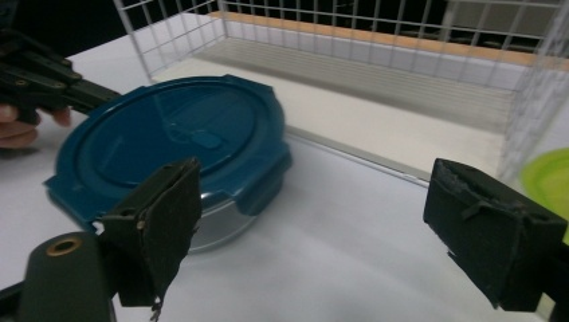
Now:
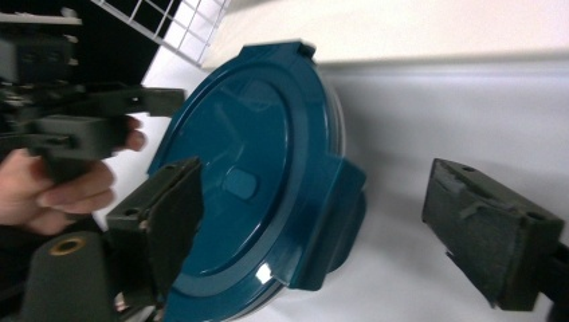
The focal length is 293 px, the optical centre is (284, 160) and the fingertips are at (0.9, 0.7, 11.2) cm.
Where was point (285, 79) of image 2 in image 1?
[255, 100]
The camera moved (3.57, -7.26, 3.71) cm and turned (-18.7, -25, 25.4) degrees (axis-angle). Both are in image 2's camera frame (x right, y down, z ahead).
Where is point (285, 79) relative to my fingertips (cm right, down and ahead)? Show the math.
Match in image 1: (255, 100)
Lens distortion: small
Without the rotation = (255, 100) rotated by (18.7, 25, -25.4) degrees = (336, -22)
Disparity in y = -22 - 79 = -101 px
Pixels from centre = -22 - 160 = -182 px
Depth = (focal length · move down - pixels from centre · move ahead) / disparity = (293 · (-7.26) - (-182) · 3.71) / (-101) = (-2127.18 - (-675.22)) / (-101) = -1451.96 / (-101) = 14.4 cm
Right of the camera = (x - centre x) · depth / focal length = (285 - 284) · 14.4 / 293 = 0.0 cm
Down from the camera = (y - centre y) · depth / focal length = (79 - 160) · 14.4 / 293 = -4.0 cm
From the fingertips = (right, down, depth) - fingertips = (0.0, -4.0, 14.4) - (0.9, 0.7, 11.2) = (-0.9, -4.7, 3.2) cm
Between the fingers? no
